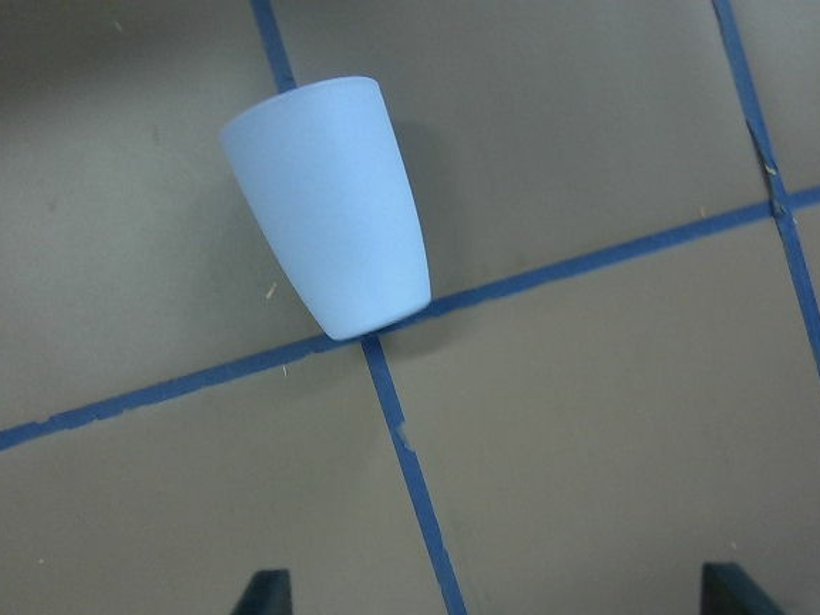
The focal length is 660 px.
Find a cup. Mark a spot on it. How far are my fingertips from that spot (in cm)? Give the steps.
Where the fingertips would meet: pixel (492, 581), depth: about 16.0 cm
Cup: pixel (315, 157), depth: about 28.2 cm
Ahead = object depth - fingertip depth = 28.2 - 16.0 = 12.2 cm
Right of the fingertips: about -6.6 cm
Down from the fingertips: about -13.7 cm
Straight-line distance = sqrt(ahead^2 + right^2 + down^2) = sqrt(12.2^2 + (-6.6)^2 + (-13.7)^2) = 19.5 cm
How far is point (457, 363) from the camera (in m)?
0.360
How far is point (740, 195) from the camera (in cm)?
36.5
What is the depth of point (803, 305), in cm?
36.9
